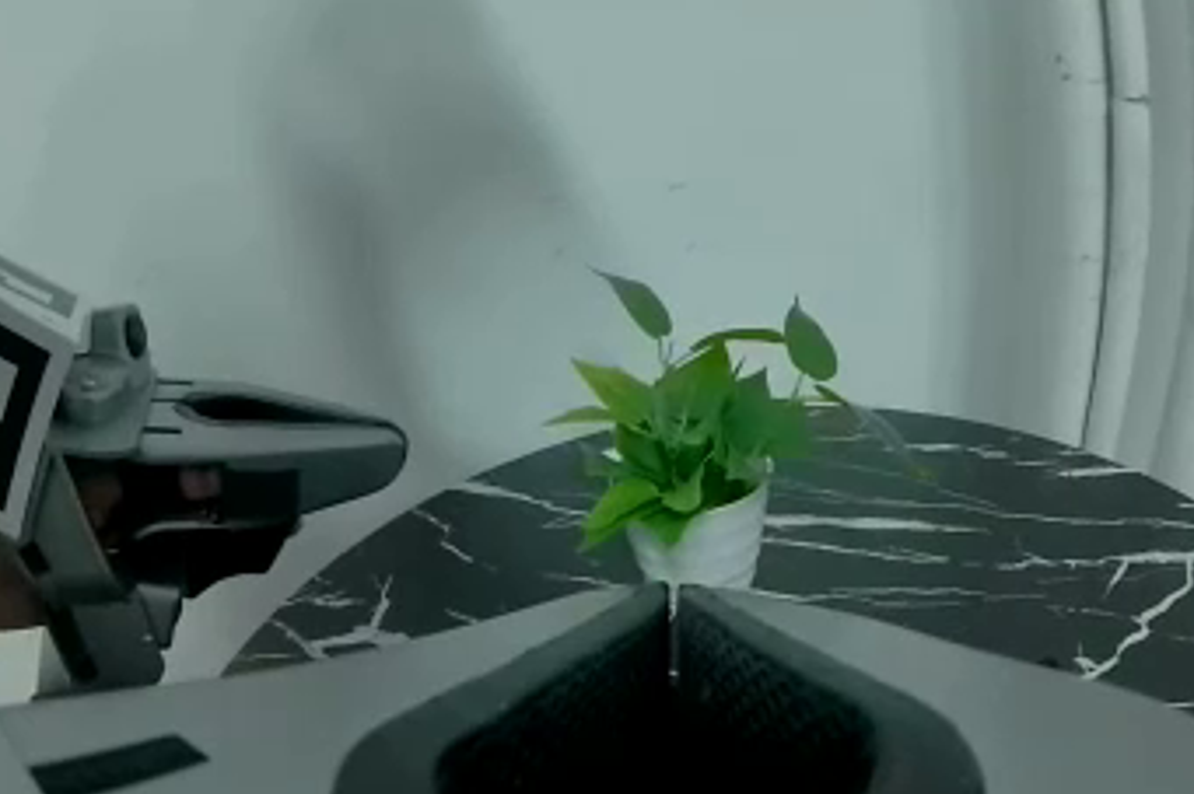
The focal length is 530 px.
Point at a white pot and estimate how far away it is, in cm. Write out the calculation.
Location: (723, 543)
Edges: (643, 571), (763, 532)
Size in pixels = √((763 − 643)² + (571 − 532)²) = 126 px
Real size ≈ 8.2 cm
Depth = focal length × real size / size in pixels = 530 × 8.2 / 126 = 34.5 cm
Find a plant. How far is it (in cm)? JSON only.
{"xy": [698, 435], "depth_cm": 31.3}
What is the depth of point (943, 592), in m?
0.329
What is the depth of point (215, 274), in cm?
41.5
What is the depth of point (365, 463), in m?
0.188
